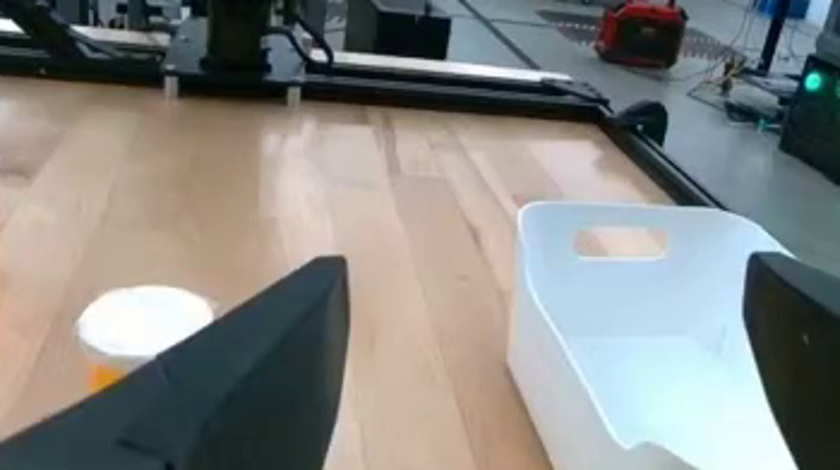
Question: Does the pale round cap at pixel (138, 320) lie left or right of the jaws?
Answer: Left

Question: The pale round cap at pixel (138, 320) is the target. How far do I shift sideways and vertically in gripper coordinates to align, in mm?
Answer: 139 mm left / 98 mm down

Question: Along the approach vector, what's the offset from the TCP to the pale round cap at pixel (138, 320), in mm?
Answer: ~148 mm

